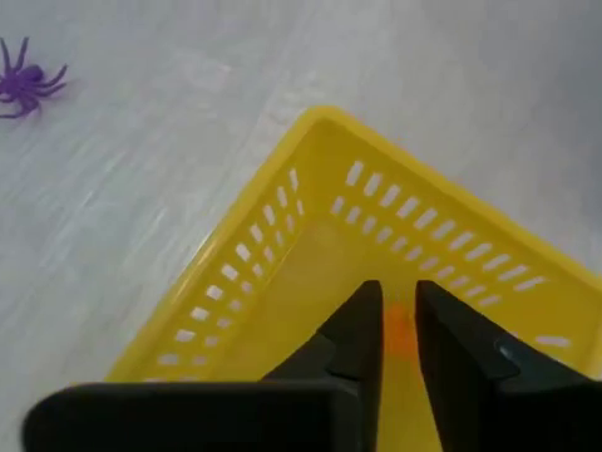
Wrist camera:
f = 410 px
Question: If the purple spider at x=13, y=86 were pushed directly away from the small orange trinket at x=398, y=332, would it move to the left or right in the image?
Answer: Left

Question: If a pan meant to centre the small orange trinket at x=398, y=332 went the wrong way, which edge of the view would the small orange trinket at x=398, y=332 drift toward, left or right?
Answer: Right

